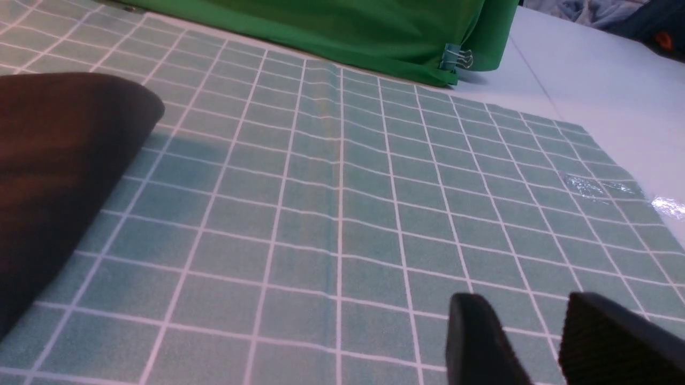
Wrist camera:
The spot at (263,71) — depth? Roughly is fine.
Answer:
Approx. 0.59m
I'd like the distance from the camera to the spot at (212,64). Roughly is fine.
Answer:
Approx. 0.57m
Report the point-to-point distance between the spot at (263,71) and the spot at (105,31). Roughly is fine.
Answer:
Approx. 0.18m
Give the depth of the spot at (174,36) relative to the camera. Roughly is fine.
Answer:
Approx. 0.61m
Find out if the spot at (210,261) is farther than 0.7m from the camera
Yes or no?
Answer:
No
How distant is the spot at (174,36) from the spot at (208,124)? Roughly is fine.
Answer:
Approx. 0.21m
